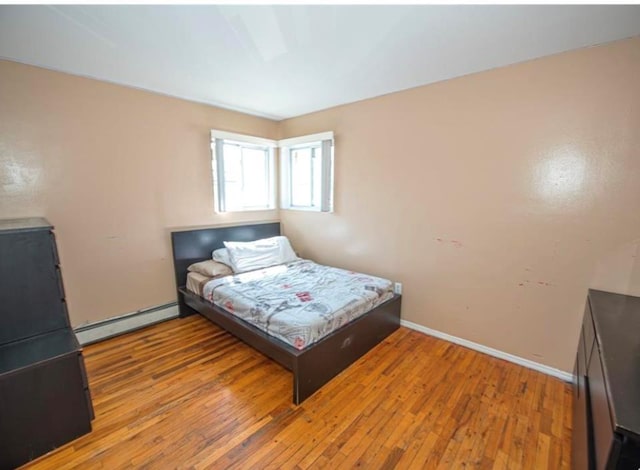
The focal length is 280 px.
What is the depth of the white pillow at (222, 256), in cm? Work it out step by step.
Edges: (211, 256), (229, 256)
Real size ≈ 19.8 cm
Size in the image = 229 − 211 = 18 px
Distance = focal length × real size / size in the image = 280 × 19.8 / 18 = 308.0 cm
